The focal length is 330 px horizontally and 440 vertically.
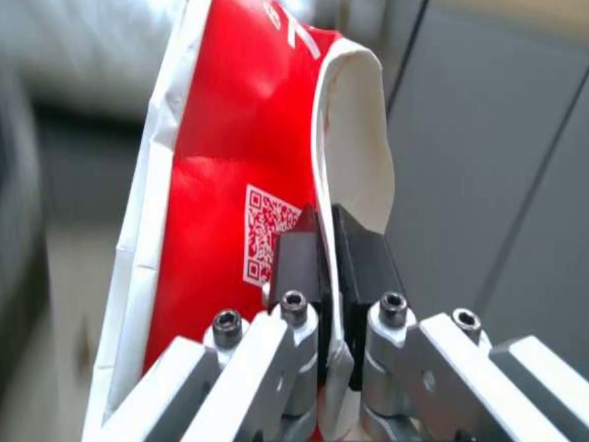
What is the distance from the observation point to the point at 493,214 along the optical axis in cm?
119.8

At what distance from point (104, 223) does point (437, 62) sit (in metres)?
1.238

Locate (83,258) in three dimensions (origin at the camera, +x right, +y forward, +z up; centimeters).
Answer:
(-56.4, 87.2, -7.5)

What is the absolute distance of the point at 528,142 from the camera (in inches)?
44.17

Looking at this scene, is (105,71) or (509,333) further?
(509,333)

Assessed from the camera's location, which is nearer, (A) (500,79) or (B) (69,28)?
(B) (69,28)

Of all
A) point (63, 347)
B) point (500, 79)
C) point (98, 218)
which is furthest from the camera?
point (500, 79)

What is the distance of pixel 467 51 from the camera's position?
1.210 metres

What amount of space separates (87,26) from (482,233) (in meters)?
1.316

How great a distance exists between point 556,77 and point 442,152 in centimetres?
38.6

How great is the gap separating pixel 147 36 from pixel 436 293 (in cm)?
122.5

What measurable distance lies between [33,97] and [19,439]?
498 millimetres

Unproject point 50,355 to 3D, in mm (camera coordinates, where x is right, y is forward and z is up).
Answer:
(-479, 635, -199)

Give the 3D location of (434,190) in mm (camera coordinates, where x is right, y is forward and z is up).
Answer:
(562, 1310, 91)

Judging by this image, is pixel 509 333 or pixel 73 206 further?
pixel 509 333

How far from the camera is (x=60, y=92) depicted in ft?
2.330

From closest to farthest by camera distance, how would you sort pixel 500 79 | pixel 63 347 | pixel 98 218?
pixel 63 347
pixel 98 218
pixel 500 79

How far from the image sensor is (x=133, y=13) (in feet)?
2.641

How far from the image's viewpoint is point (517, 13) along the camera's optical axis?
111.5 cm

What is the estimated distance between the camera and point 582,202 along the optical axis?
1.050 meters

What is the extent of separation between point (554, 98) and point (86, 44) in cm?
136.9

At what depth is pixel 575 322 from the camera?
1.078 m

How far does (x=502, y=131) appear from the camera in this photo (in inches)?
45.85
